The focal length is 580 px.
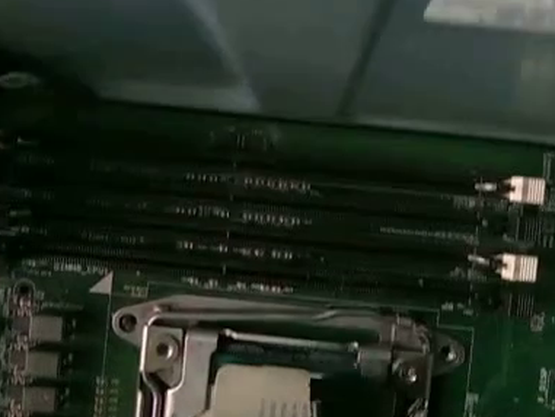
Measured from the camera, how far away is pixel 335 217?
0.169 meters

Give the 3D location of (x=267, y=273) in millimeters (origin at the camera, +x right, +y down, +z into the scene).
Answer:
(-3, 19, 172)

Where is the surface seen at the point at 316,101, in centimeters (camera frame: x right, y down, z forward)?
(1.0, -2.6, 13.9)

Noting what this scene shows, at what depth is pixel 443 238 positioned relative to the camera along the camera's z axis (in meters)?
0.166

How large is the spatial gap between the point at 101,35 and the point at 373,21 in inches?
2.11

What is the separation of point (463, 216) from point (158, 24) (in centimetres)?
10.9

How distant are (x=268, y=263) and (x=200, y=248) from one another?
21 millimetres

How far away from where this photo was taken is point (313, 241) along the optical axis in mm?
170

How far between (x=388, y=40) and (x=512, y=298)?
109mm

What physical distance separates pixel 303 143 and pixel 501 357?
0.087 m

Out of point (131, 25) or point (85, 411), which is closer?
point (131, 25)

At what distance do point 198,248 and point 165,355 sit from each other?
0.032 meters

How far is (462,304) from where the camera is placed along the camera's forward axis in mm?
169

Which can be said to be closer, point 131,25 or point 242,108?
point 131,25

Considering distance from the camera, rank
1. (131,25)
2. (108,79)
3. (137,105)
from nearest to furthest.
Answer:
1. (131,25)
2. (108,79)
3. (137,105)

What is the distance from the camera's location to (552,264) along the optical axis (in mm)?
168

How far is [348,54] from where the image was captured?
0.090 meters

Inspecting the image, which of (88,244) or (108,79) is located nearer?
(108,79)

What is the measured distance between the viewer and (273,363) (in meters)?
0.169

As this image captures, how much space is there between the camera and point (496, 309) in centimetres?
16.8

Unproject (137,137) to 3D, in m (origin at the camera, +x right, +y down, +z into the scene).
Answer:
(-0.041, -0.021, 0.173)

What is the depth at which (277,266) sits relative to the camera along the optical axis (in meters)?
0.171

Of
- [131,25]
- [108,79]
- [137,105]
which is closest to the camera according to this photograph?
[131,25]
